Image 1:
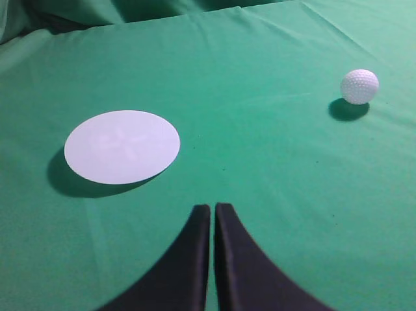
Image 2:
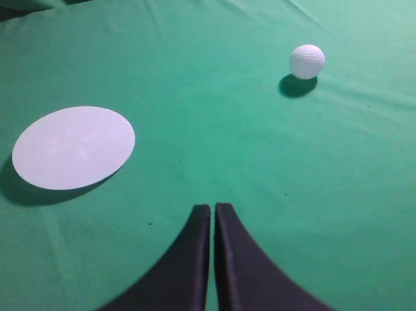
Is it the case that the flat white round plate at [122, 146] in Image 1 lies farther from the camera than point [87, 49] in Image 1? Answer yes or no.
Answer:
No.
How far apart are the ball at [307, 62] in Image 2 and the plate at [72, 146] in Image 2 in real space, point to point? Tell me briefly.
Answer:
Roughly 26.9 centimeters.
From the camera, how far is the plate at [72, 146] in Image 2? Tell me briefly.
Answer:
Around 33.1 centimeters.
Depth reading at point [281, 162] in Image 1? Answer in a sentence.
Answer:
That's 31.5 centimeters.
